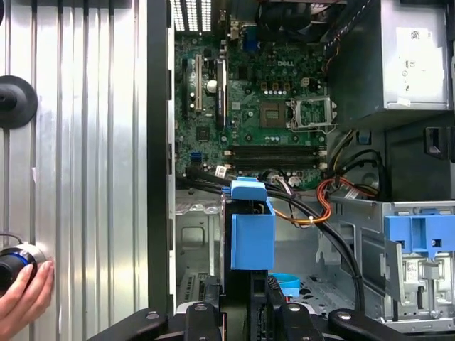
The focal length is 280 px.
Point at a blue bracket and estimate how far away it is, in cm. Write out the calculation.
Pixel: (253, 230)
Edge pixels: (232, 223), (275, 223)
Size in the image = 275 − 232 = 43 px
Physical size ≈ 1.9 cm
Distance from the camera = focal length × physical size / size in the image = 280 × 1.9 / 43 = 12.4 cm
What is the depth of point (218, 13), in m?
0.38
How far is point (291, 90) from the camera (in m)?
0.45
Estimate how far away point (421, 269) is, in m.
0.30
